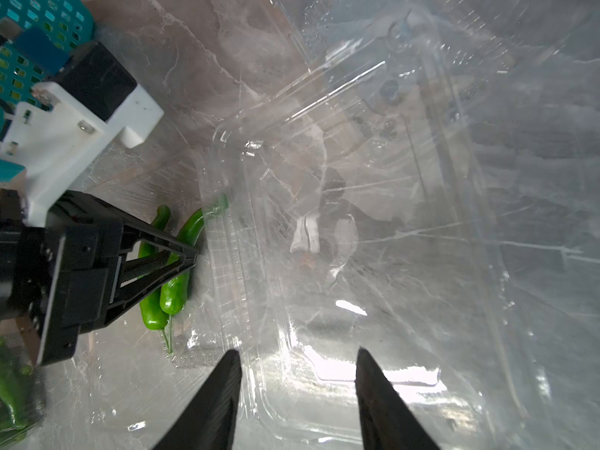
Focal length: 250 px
Is the pepper at (155, 319) closest to the right or left edge of the photo?
1) left
2) right
Answer:
1) left
To centre the pepper at (155, 319) by extending the frame, which side should I extend, left or right?
1) left
2) right
Answer:
1) left
